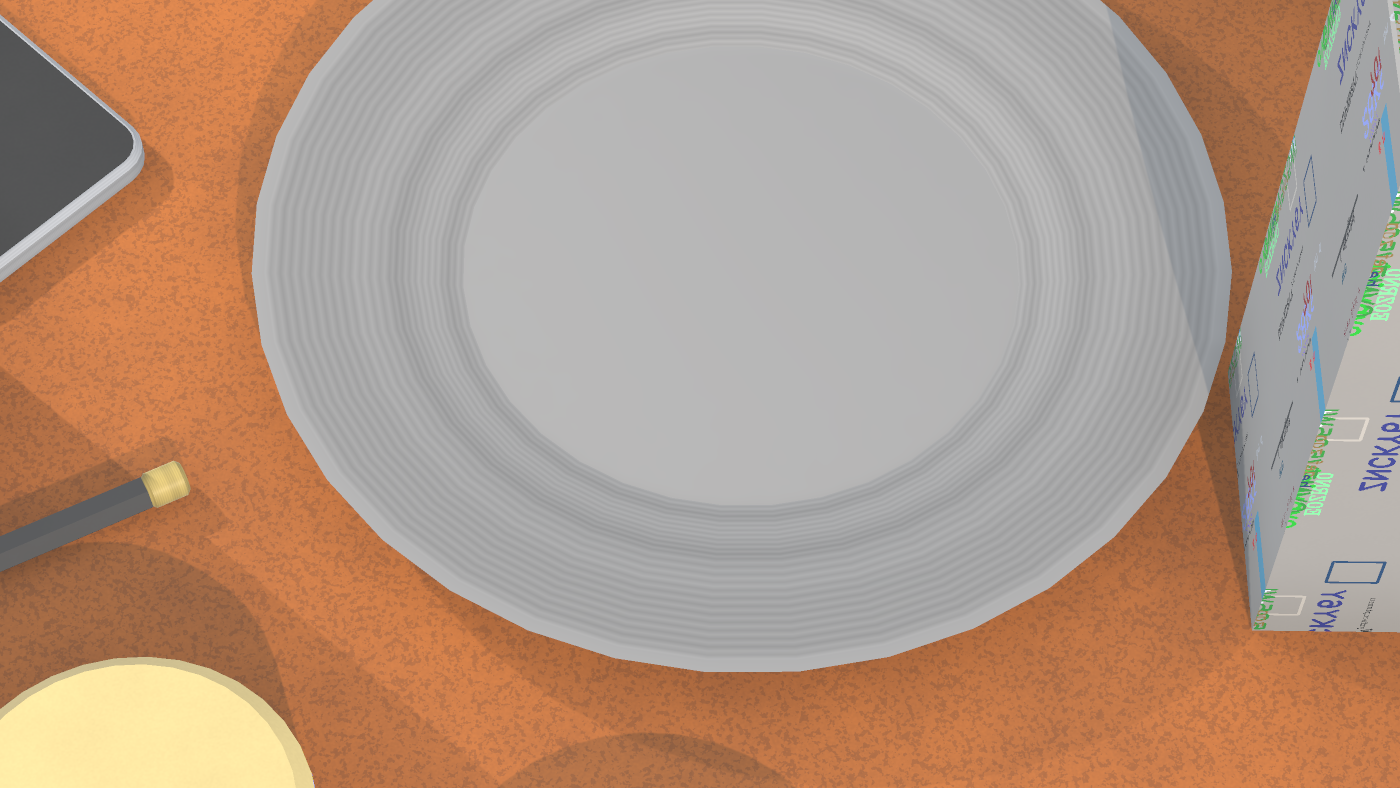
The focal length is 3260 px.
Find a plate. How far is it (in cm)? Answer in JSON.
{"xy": [742, 308], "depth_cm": 83.1}
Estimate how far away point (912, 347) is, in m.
0.825
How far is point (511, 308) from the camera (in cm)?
83.0
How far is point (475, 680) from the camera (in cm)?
77.8
